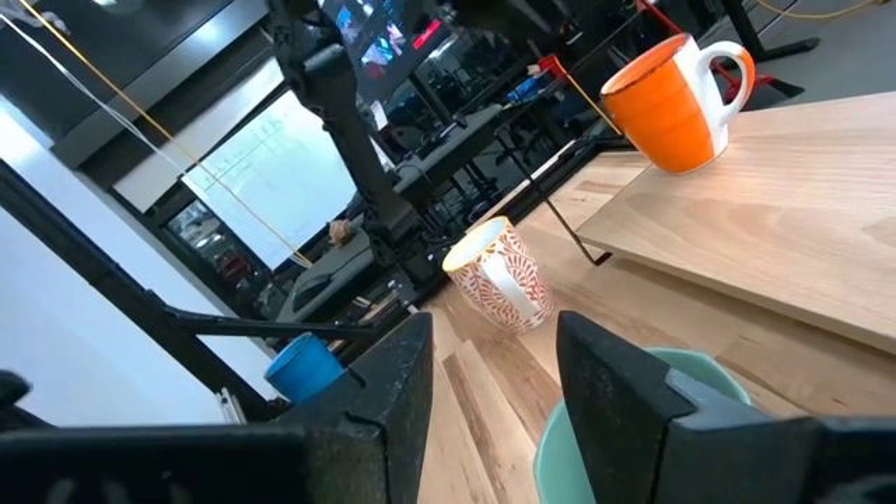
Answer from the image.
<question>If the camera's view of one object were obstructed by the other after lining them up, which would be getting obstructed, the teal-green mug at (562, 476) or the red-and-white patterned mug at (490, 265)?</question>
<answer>The red-and-white patterned mug</answer>
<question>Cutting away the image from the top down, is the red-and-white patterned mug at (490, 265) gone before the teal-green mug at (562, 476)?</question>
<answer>Yes</answer>
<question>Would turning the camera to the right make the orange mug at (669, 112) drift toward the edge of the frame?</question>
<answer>No</answer>
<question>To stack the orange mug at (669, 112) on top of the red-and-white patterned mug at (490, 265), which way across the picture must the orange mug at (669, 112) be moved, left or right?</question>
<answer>Left</answer>
